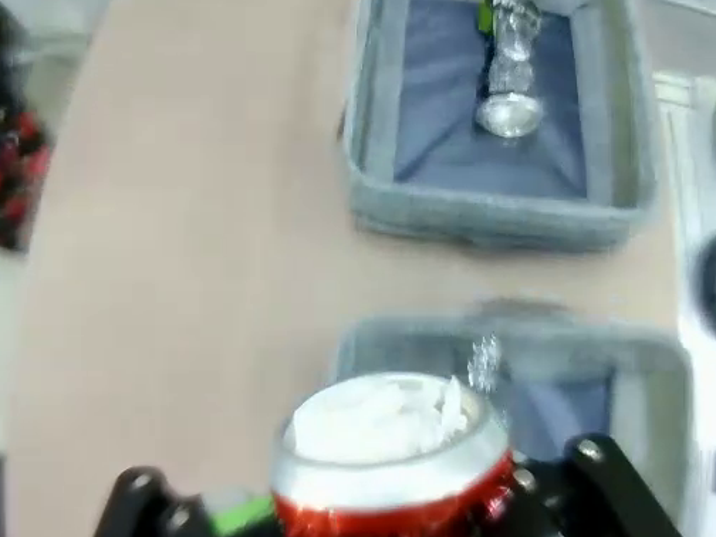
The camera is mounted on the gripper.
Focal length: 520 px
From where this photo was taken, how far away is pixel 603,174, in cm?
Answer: Its depth is about 39.5 centimeters.
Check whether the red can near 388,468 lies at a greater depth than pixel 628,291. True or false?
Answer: false
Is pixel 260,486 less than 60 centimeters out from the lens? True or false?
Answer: true
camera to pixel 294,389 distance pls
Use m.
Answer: The camera is 0.383 meters from pixel 294,389.
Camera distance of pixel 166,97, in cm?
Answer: 45.9 centimeters or so.
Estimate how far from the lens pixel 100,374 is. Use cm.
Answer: Looks like 39.8 centimeters.
